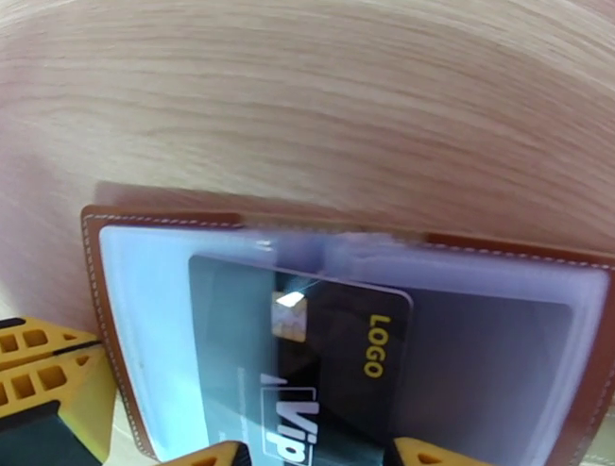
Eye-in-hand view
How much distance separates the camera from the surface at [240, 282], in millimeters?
about 91 millimeters
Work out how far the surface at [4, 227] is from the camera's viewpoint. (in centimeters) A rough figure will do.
about 15 centimeters
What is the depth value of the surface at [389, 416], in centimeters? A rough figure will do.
about 9 centimeters
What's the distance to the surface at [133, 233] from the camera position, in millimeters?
about 102 millimeters
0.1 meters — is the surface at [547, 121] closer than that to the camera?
yes
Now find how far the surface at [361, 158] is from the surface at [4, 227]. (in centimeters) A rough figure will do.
about 17 centimeters
